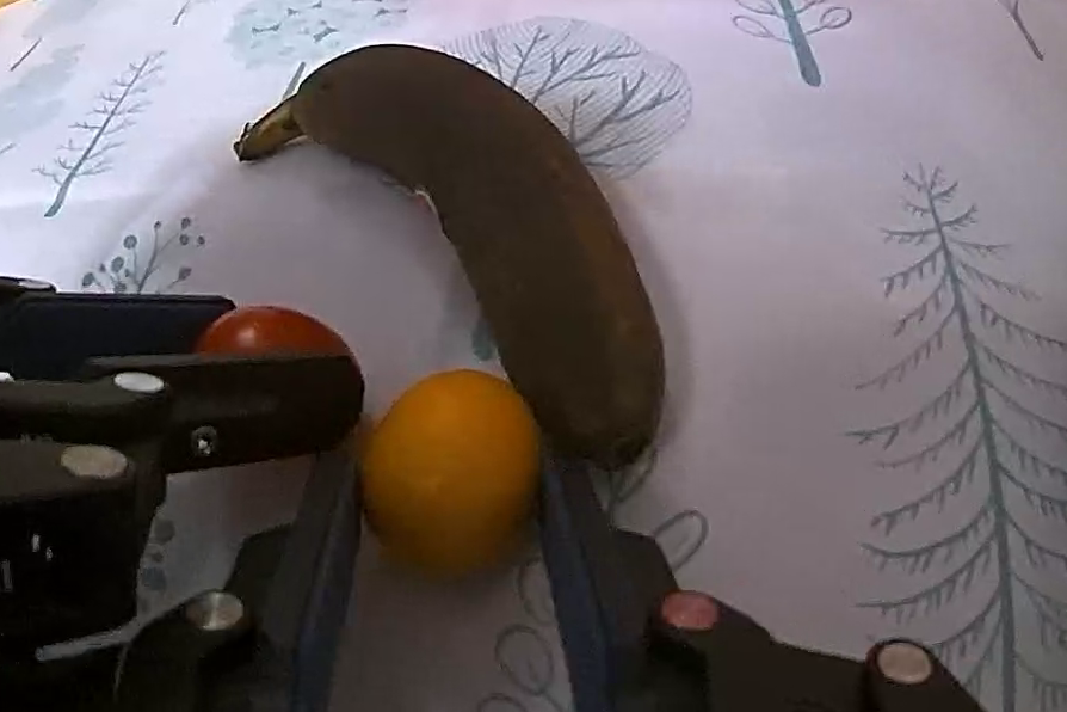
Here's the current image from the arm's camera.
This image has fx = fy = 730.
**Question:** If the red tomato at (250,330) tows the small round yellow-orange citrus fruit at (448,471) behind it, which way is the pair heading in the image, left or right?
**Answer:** left

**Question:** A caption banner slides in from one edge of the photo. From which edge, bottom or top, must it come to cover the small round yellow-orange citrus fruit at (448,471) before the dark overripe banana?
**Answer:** bottom

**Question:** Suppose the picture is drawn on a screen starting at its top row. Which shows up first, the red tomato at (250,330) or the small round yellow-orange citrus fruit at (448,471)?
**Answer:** the red tomato

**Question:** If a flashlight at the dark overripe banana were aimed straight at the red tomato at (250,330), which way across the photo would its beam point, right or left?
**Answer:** left

